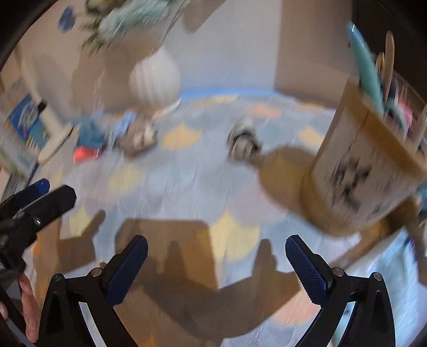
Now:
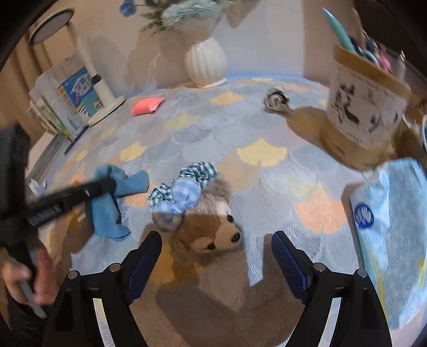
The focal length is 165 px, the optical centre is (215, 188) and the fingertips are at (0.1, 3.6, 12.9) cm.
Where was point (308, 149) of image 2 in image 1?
[287, 224]
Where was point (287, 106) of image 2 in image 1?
[258, 154]
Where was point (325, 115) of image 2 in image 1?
[309, 170]
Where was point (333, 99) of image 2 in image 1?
[331, 170]
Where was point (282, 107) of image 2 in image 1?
[252, 156]
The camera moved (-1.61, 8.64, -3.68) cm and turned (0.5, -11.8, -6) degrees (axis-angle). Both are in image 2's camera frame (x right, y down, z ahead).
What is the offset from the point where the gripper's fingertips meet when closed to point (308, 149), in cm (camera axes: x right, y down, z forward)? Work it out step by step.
Match in image 1: (287, 224)
Lens distortion: too large to triangulate
Depth ≈ 16.2 cm
Right of the camera ≈ 10.6 cm
Down from the camera ≈ -4.5 cm
Offset = (right, down, depth) - fingertips = (10.6, -4.5, 16.2) - (0.1, 3.6, 12.9) = (10.5, -8.1, 3.3) cm
Between the fingers? no
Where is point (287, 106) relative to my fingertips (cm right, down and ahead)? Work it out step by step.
Match in image 1: (258, 154)
Lens distortion: too large to triangulate
Depth ≈ 19.5 cm
Right of the camera ≈ 10.1 cm
Down from the camera ≈ -11.7 cm
Offset = (right, down, depth) - fingertips = (10.1, -11.7, 19.5) - (0.1, 3.6, 12.9) = (10.0, -15.3, 6.6) cm
Between the fingers? no
